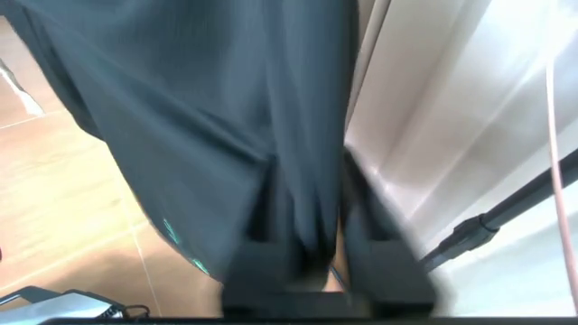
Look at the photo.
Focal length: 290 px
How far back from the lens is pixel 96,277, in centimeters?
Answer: 106.3cm.
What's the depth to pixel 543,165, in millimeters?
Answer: 545mm.
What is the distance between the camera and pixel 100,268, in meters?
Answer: 1.084m.
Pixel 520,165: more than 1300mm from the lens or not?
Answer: No.
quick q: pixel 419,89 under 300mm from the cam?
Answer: No.
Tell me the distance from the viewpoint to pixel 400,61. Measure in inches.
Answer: 27.3in.
